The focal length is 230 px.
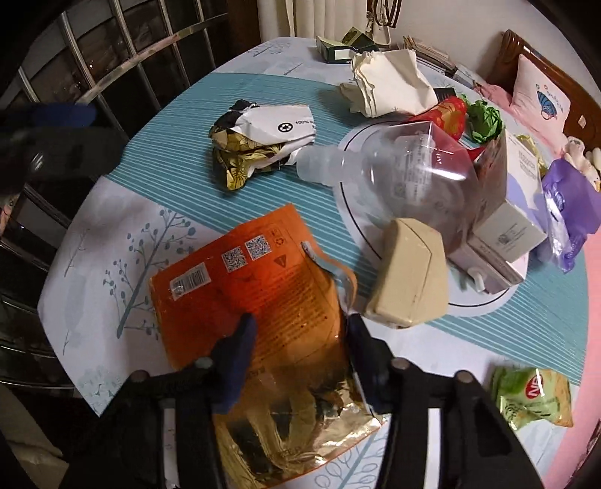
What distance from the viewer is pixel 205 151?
181 mm

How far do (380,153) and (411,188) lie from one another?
3.9 centimetres

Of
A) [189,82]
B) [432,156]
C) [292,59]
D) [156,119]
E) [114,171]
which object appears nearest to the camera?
[432,156]

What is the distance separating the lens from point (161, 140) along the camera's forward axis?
0.194m

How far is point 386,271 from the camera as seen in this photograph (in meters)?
0.114

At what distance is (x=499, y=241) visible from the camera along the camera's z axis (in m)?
0.093

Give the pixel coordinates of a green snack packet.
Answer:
(533, 395)

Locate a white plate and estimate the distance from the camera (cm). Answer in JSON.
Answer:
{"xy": [353, 211], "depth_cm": 15.3}

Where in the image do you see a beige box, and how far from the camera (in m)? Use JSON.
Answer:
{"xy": [409, 275], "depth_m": 0.112}

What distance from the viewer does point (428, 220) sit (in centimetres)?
13.5

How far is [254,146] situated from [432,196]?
0.114 m

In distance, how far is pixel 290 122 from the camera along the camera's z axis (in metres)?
0.117

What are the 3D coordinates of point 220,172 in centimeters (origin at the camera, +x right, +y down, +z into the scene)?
(-6.6, -7.0, 17.0)

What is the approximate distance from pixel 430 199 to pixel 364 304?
0.080 m

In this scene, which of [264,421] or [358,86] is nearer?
[264,421]

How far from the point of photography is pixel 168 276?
122 millimetres

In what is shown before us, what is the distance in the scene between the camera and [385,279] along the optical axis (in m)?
0.112

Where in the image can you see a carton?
(515,196)

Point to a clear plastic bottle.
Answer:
(406, 166)

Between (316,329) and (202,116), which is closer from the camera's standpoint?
(316,329)

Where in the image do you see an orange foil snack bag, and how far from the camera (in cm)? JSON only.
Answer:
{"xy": [240, 278], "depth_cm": 11.2}

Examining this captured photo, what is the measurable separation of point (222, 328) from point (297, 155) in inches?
4.68

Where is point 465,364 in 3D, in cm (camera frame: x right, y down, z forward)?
(10.9, 7.1, 11.2)
